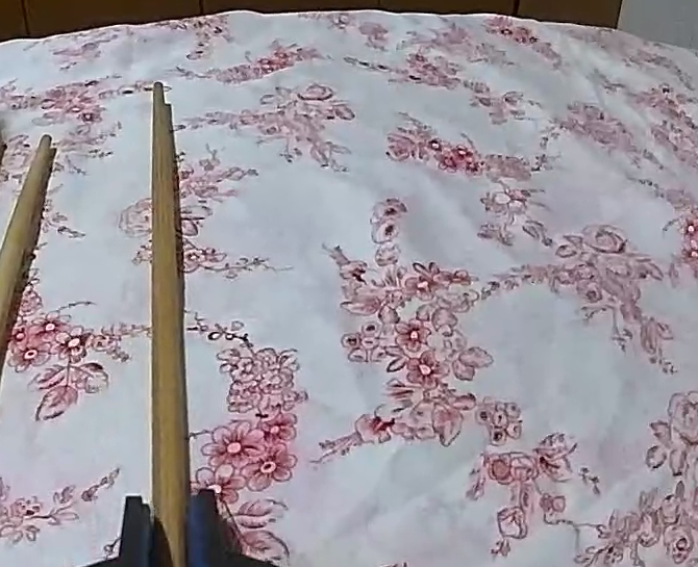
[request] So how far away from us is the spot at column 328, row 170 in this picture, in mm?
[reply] 231 millimetres
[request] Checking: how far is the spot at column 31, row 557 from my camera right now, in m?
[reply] 0.112 metres
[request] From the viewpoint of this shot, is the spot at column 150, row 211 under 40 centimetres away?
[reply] yes
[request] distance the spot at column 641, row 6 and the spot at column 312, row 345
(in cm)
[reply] 181.0 centimetres
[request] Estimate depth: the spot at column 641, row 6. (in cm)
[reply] 154.5 centimetres
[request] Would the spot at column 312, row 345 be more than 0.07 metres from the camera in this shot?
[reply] yes
